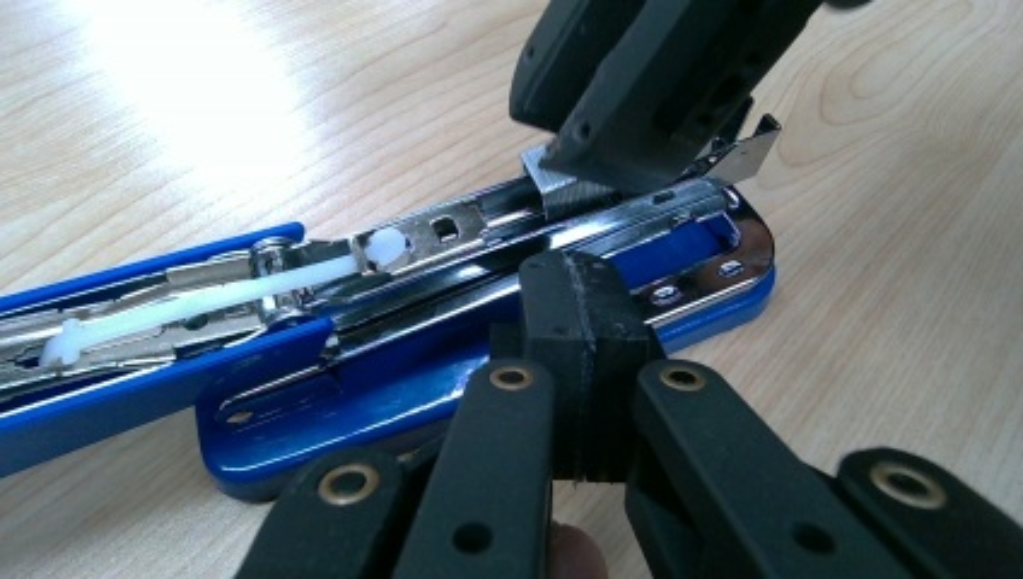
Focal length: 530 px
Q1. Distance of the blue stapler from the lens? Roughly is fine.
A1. 87 mm.

